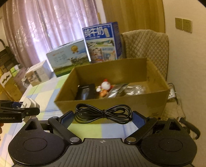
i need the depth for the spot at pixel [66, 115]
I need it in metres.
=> 0.11 metres
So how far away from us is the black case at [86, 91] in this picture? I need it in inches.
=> 16 inches
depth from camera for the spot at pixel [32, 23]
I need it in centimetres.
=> 101 centimetres
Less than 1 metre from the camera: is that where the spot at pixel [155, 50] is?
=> yep
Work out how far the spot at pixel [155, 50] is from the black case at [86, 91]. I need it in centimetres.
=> 64 centimetres
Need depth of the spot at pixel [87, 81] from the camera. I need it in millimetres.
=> 466 millimetres
